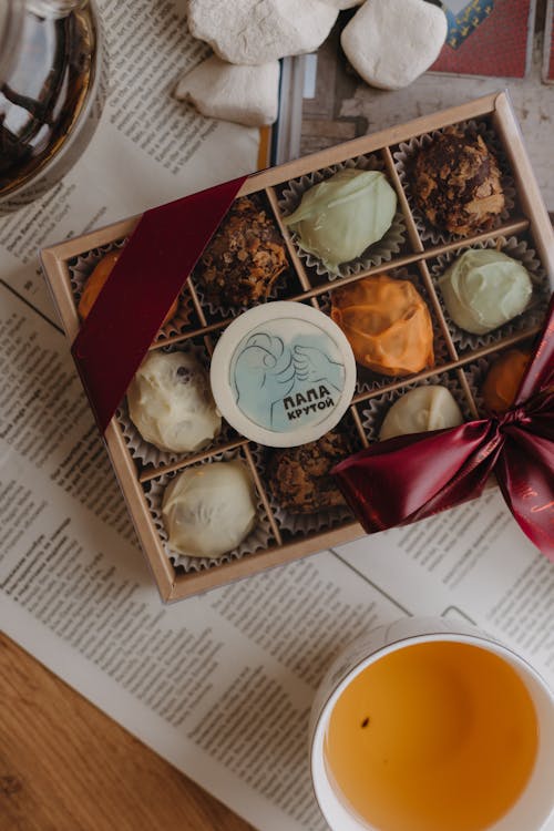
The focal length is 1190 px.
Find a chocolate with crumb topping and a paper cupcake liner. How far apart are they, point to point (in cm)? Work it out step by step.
Chocolate with crumb topping: pixel (242, 256), depth: about 40.8 cm
Paper cupcake liner: pixel (439, 340), depth: about 42.0 cm
Difference in the image plane: about 7.5 cm
Depth difference = 42.0 - 40.8 = 1.2 cm
Total distance = sqrt(difference in the image plane^2 + depth difference^2) = sqrt(7.5^2 + 1.2^2) = 7.6 cm
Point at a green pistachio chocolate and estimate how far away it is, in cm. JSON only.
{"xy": [344, 215], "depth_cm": 40.8}
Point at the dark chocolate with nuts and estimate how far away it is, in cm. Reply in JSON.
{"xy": [458, 183], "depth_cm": 41.0}
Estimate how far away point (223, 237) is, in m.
0.409
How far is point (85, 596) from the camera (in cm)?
46.8
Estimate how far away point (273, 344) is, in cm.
41.1
